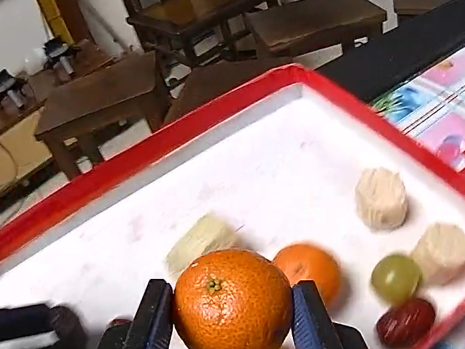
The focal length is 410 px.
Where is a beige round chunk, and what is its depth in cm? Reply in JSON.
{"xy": [379, 191], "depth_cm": 21.4}
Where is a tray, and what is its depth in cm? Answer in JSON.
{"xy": [275, 155], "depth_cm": 27.9}
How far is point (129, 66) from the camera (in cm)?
116.9
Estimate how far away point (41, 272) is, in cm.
25.6
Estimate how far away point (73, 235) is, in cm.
27.3
